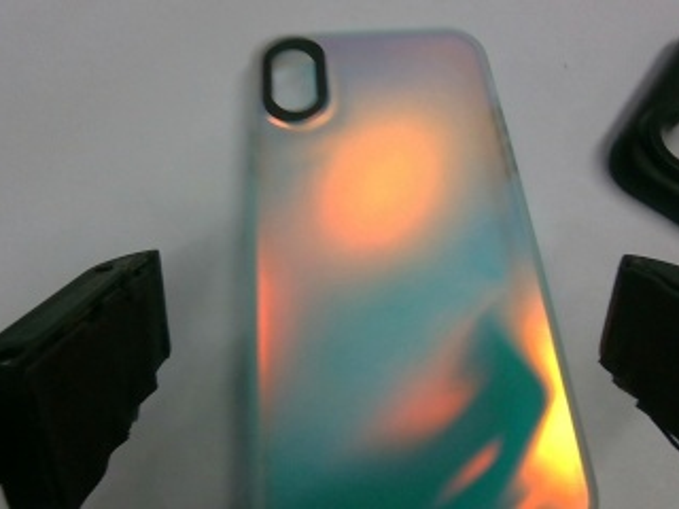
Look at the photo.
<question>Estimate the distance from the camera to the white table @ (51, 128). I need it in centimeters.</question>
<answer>~13.9 cm</answer>
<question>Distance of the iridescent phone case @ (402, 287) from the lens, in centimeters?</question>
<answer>~12.4 cm</answer>
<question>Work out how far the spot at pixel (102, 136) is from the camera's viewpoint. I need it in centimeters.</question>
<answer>~13.8 cm</answer>
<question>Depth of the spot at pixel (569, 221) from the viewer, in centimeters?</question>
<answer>~13.3 cm</answer>
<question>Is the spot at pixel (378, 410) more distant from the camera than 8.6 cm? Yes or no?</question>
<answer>yes</answer>
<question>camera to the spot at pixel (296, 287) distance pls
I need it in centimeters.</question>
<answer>~12.3 cm</answer>
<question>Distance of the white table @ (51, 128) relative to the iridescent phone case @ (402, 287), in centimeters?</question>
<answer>~11.5 cm</answer>
